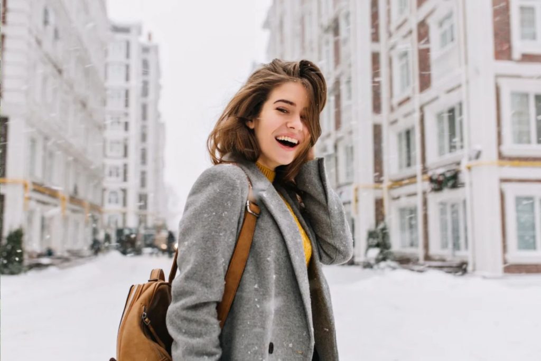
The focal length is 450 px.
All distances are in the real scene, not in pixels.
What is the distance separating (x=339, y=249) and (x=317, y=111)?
0.52 metres

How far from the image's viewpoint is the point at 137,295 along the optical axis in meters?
1.44

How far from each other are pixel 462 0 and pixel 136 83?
58470mm

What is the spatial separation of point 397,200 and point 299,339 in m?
15.4

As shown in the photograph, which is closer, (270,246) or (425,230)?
(270,246)

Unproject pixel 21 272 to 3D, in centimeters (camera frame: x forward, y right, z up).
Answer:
(1292, -707, -262)

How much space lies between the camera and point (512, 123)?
34.7 feet

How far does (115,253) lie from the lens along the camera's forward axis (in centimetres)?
3119

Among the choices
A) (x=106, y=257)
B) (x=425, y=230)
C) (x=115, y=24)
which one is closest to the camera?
(x=425, y=230)

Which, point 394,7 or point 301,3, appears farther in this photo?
point 301,3

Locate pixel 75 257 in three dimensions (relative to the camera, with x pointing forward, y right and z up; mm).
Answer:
(23141, -9928, -3936)

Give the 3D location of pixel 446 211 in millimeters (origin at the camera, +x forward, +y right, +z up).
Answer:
(13008, 5022, -899)

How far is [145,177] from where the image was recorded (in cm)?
6588

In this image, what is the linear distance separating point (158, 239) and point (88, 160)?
687 cm

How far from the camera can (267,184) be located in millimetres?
1497

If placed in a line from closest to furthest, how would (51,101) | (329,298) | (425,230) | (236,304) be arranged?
1. (236,304)
2. (329,298)
3. (425,230)
4. (51,101)

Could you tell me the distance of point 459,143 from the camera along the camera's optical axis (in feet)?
39.9

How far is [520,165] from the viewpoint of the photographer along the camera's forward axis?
10398 millimetres

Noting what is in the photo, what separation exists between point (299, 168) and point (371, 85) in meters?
16.8

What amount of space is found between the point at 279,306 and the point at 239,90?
0.75 meters

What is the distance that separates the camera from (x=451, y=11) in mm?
12359

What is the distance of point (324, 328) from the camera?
1565 millimetres

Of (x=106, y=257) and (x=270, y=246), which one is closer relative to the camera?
(x=270, y=246)
